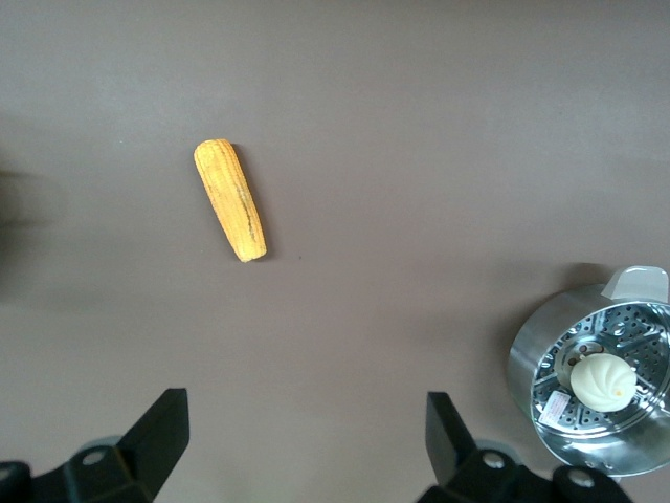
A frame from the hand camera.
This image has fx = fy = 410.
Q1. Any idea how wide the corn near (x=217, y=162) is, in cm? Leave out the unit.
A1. 4.7

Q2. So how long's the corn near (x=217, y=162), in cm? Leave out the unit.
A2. 15.0

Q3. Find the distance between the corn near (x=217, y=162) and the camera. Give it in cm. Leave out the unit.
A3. 47.7

